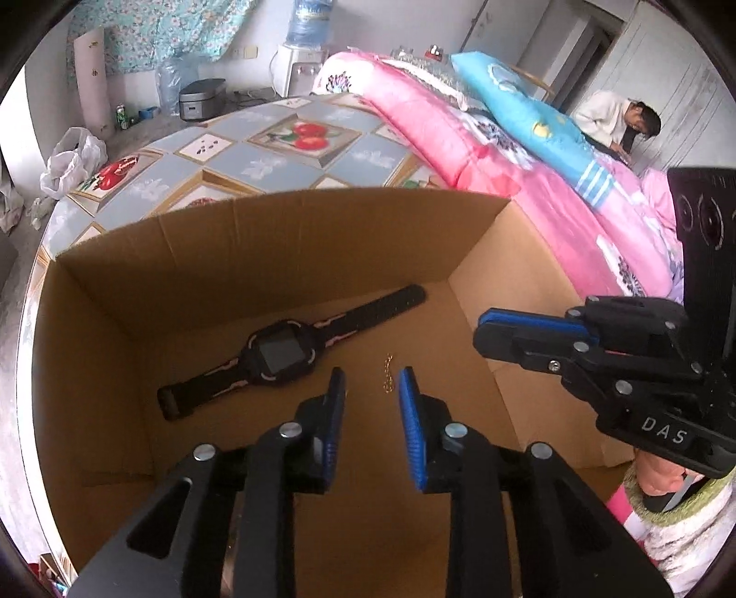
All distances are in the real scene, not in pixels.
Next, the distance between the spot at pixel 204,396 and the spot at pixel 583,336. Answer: around 22.5 cm
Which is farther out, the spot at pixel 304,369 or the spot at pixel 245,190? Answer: the spot at pixel 245,190
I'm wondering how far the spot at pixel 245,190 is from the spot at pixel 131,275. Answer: around 19.4 cm
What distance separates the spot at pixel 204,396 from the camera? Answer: around 16.7 cm
